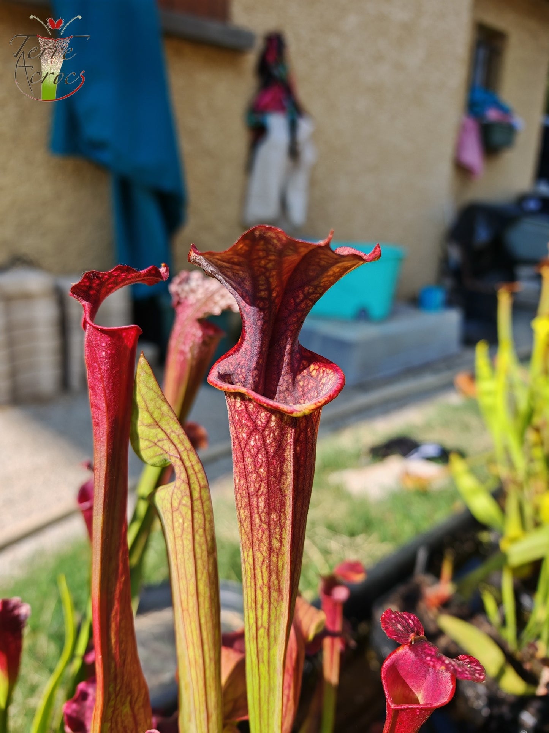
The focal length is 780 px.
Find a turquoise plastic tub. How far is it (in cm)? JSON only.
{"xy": [364, 286], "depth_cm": 339.0}
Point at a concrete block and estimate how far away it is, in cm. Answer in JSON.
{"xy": [384, 341], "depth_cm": 331.3}
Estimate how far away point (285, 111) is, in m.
3.255
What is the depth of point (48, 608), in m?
1.669
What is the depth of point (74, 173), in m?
2.792
